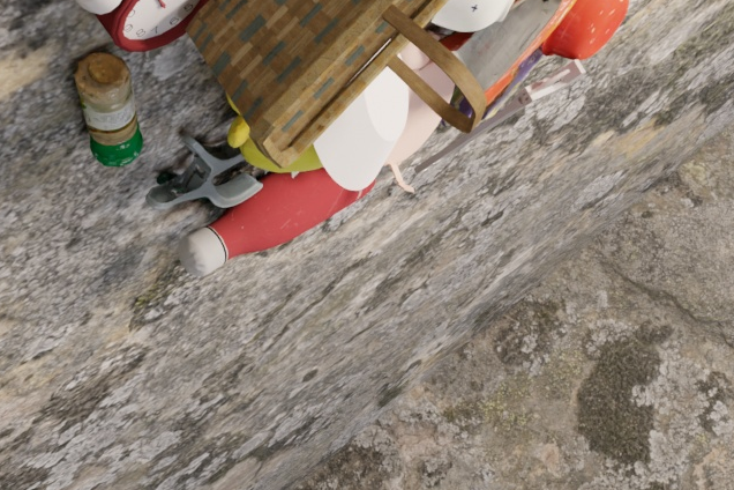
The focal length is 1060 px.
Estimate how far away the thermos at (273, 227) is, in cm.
110.8
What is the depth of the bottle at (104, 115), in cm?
80.6
